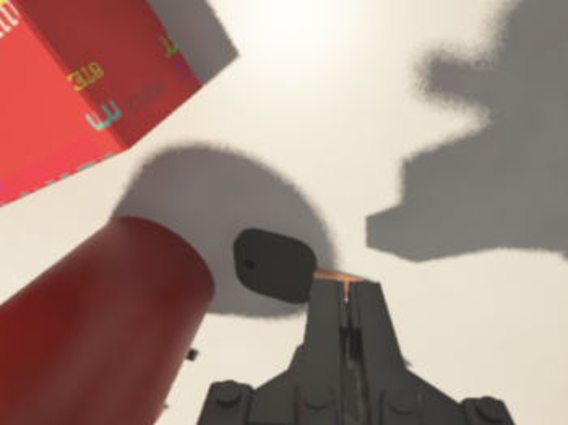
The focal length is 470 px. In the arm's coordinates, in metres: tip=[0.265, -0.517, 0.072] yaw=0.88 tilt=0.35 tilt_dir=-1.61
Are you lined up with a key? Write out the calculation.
Key: at (278, 266)
Where the gripper would land: (362, 247)
Offset right in the image ≈ -0.023 m
Offset up in the image ≈ -0.014 m
Image right, in the arm's axes = (cos(yaw), sin(yaw)) = (cos(0.88), sin(0.88)) = (0.637, 0.771)
Image up, in the arm's axes = (-sin(yaw), cos(yaw)) = (-0.771, 0.637)
Move = offset right · image right + offset up · image up = -0.023 · (0.637, 0.771) + (-0.014) · (-0.771, 0.637) = (-0.004, -0.027) m
Goal = tip + move = (0.265, -0.517) + (-0.004, -0.027) = (0.261, -0.544) m
Length of the move = √((-0.004)² + (-0.027)²) = 0.027 m
Lined up (within 0.02 m)? 0.027 ≥ 0.02, so no
